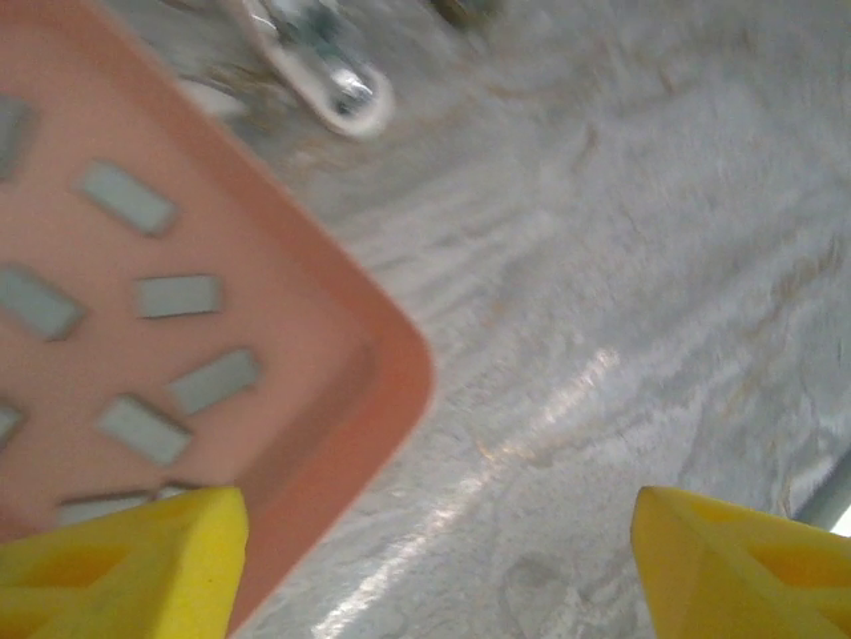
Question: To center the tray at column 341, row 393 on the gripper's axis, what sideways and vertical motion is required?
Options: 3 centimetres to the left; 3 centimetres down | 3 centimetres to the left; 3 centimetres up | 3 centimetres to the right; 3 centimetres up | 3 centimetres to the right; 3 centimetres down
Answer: 3 centimetres to the left; 3 centimetres down

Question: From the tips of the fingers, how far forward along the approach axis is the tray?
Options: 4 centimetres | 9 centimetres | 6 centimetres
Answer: 9 centimetres

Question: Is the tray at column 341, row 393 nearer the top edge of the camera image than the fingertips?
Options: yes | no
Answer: yes

